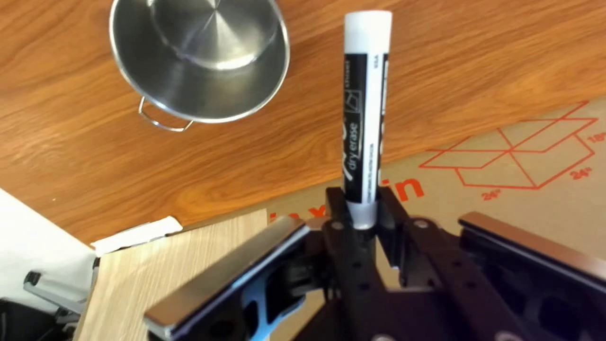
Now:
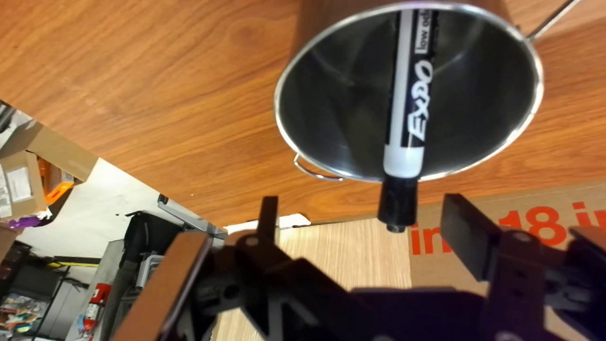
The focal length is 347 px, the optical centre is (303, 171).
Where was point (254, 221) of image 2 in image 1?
[123, 233]
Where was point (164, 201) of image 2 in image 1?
[32, 282]
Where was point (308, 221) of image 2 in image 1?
[180, 226]
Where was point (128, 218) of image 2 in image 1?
out of view
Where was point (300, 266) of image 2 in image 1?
on the gripper
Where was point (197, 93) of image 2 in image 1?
[60, 72]
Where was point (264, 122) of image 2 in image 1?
[127, 105]
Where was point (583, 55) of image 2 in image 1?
hidden
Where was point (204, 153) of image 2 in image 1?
[67, 143]
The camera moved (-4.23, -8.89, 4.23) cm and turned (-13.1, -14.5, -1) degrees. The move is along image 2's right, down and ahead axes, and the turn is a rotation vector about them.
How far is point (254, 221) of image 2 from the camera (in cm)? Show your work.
Match in image 1: (123, 233)
Lens distortion: small
With the camera's turn undone = (123, 233) rotated by (13.1, 14.5, 1) degrees = (225, 149)
Shift in y = 149 - 221 = -72 px
Pixels from centre = 149 - 171 = -22 px
Depth = (focal length * move down - pixels from centre * move ahead) / shift = (347 * (-8.89) - (-22) * 4.23) / (-72) = (-3084.83 - (-93.06)) / (-72) = -2991.77 / (-72) = 41.6 cm
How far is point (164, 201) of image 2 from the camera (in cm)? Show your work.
Match in image 1: (32, 282)
Lens distortion: small
With the camera's turn undone = (32, 282) rotated by (13.1, 14.5, 1) degrees = (159, 186)
Shift in y = 186 - 201 = -15 px
Pixels from centre = 186 - 171 = 15 px
Depth = (focal length * move down - pixels from centre * move ahead) / shift = (347 * (-8.89) - 15 * 4.23) / (-15) = (-3084.83 - 63.45) / (-15) = -3148.28 / (-15) = 209.9 cm
